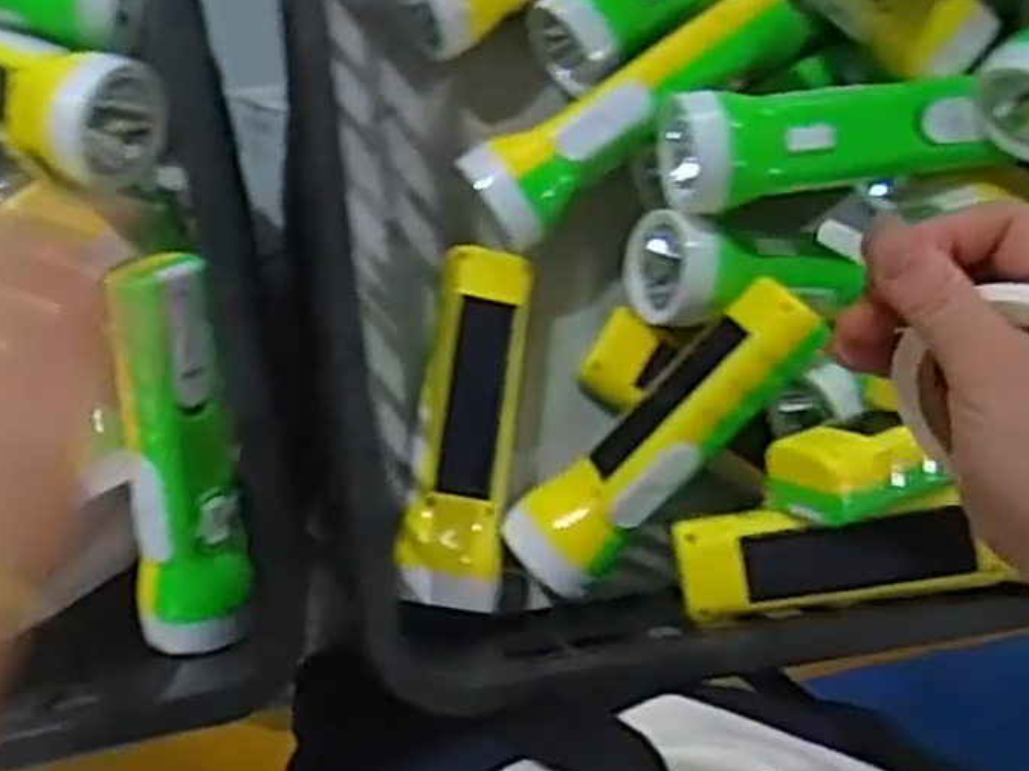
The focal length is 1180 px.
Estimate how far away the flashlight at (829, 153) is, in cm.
54.3
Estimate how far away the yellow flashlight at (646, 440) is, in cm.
53.4
